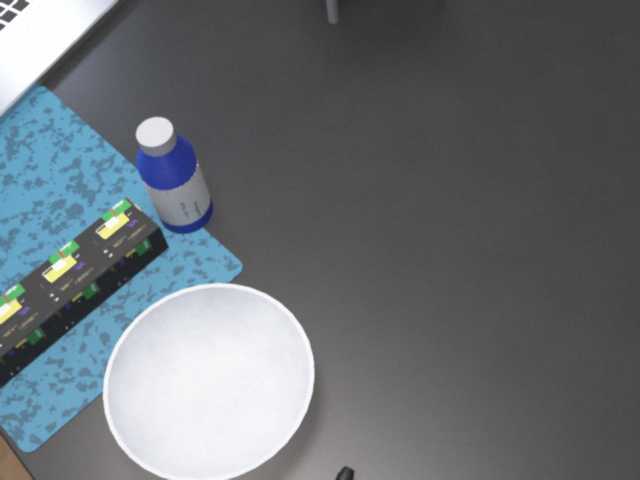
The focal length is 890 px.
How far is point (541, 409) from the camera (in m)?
0.69
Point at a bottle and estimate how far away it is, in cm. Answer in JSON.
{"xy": [172, 177], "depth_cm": 73.1}
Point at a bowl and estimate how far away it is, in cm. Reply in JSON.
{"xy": [208, 383], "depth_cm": 72.0}
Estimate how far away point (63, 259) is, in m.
0.76
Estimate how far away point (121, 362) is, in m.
0.70
